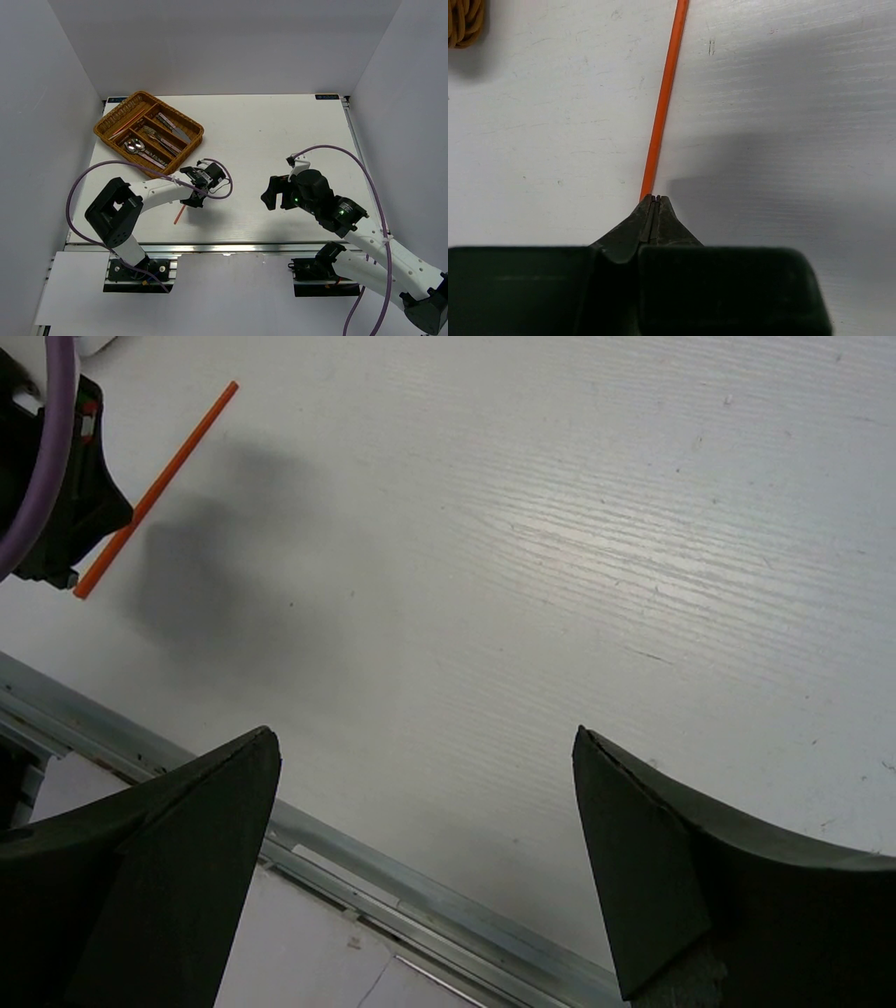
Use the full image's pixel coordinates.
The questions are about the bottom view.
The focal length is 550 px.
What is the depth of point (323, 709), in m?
0.328
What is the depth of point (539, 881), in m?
0.285
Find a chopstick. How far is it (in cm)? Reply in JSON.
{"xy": [157, 488], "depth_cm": 37.2}
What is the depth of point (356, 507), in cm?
32.5
